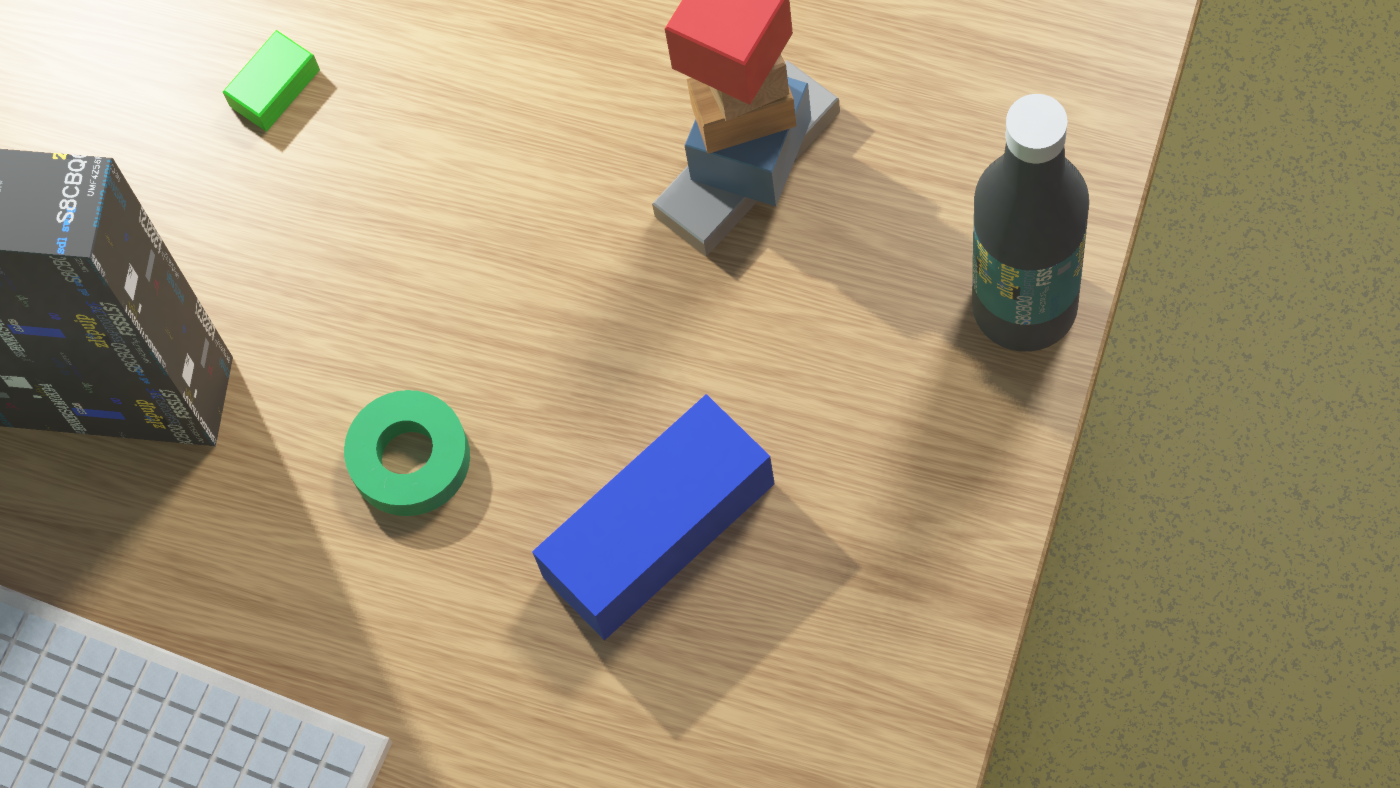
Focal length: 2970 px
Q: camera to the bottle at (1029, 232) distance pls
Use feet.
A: approximately 5.0 feet
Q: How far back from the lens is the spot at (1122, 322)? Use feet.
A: approximately 8.3 feet
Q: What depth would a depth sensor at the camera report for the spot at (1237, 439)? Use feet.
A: approximately 8.1 feet
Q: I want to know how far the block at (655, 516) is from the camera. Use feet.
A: approximately 5.3 feet
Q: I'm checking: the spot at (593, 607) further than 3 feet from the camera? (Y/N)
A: Y
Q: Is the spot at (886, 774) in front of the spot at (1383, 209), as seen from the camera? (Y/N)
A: Y
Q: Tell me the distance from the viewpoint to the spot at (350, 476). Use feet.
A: approximately 5.4 feet
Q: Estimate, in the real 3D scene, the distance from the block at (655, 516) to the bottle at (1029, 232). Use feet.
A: approximately 0.8 feet
